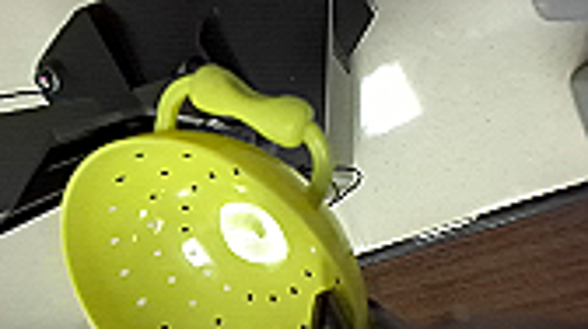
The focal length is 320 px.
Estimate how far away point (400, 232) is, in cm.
84.9
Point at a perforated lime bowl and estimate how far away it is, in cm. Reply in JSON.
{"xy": [211, 236], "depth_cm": 15.8}
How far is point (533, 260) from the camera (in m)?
0.769
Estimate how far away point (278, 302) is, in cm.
14.8
